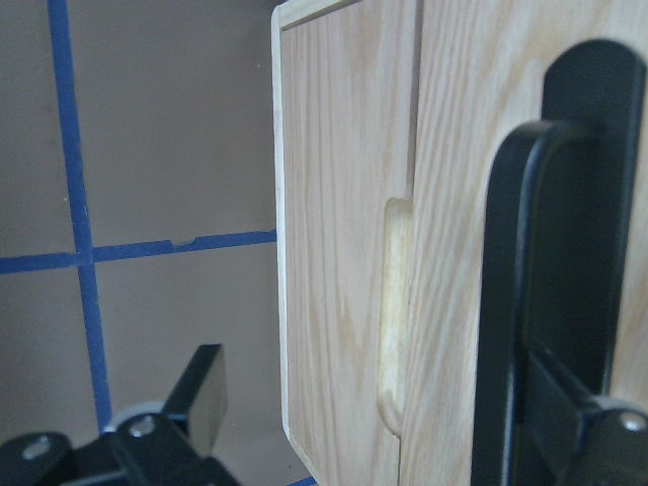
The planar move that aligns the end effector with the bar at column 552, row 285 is 5.5 centimeters right and 2.8 centimeters up.
